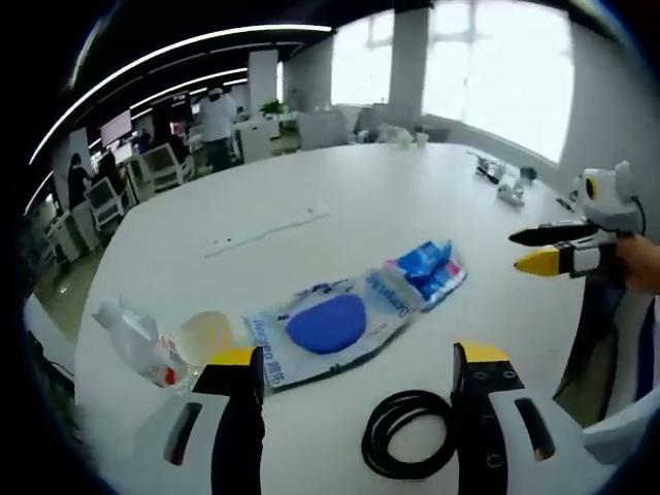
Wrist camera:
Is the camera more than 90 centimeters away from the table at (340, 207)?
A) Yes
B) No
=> B
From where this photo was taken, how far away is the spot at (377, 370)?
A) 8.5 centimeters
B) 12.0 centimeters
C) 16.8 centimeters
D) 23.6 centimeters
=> D
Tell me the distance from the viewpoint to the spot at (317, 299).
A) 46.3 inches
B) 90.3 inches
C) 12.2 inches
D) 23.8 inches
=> C
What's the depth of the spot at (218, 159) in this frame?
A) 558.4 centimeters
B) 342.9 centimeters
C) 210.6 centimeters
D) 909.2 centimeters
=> C
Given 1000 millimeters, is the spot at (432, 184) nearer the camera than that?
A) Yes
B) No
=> A
